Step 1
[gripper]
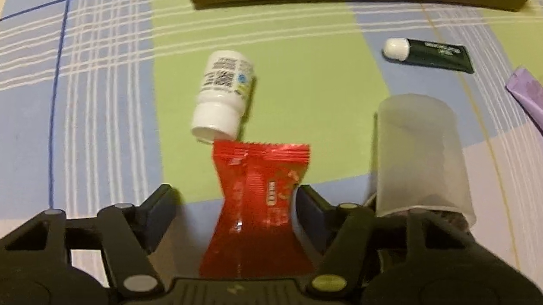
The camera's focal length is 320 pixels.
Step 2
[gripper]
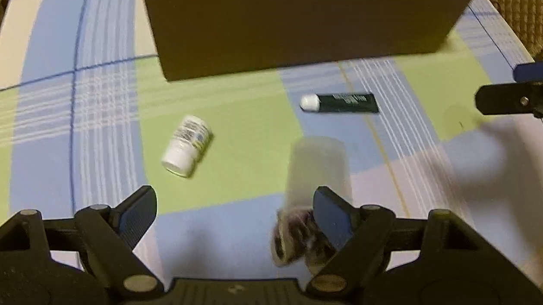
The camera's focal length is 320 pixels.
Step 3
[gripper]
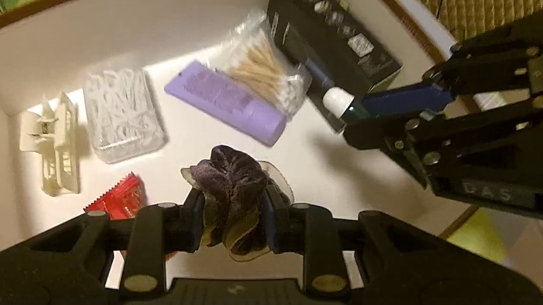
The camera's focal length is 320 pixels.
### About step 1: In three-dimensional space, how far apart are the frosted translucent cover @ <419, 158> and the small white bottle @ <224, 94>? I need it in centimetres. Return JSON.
{"value_cm": 10.4}

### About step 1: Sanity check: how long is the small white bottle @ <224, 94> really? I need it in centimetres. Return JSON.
{"value_cm": 5.1}

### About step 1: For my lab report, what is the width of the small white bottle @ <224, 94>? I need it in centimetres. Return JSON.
{"value_cm": 2.7}

